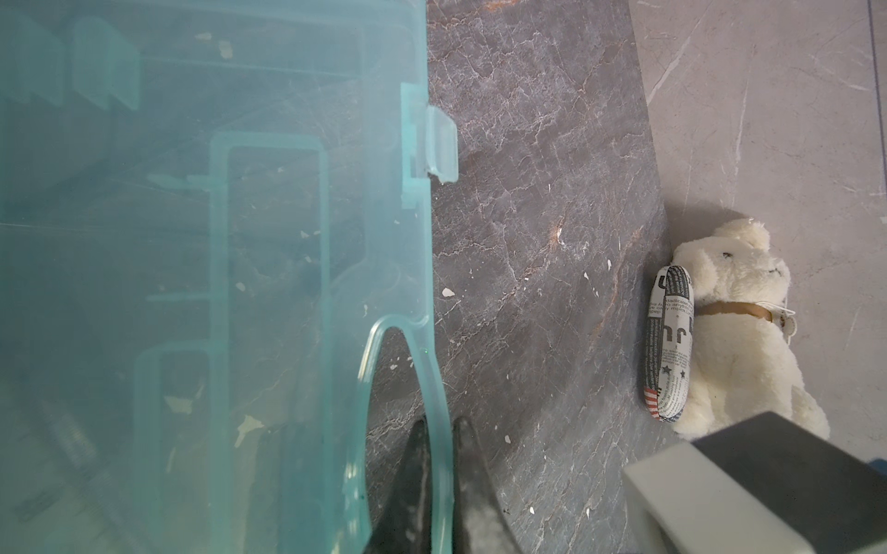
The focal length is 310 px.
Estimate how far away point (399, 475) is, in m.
0.072
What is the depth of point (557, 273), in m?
0.254
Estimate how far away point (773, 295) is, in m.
0.351
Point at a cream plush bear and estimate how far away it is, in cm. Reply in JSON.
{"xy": [746, 379], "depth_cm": 31.9}
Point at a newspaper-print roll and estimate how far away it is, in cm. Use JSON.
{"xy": [670, 316], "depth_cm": 32.9}
